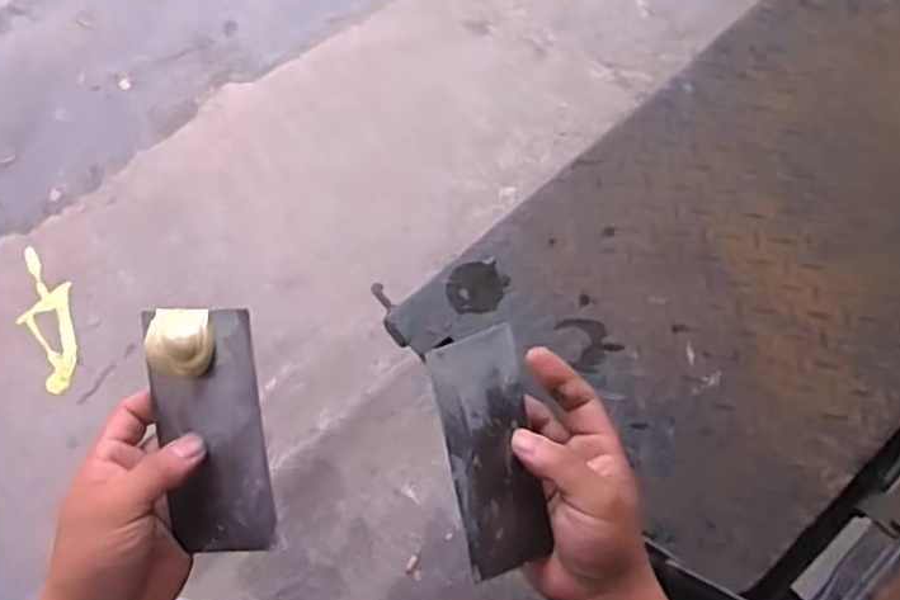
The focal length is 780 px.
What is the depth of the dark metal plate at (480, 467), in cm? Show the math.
Endpoints: (467, 336), (519, 567)
Real size ≈ 13.5 cm
Size in the image = √((519 − 467)² + (567 − 336)²) = 237 px
Distance from the camera = focal length × real size ÷ size in the image = 780 × 13.5 ÷ 237 = 44.4 cm
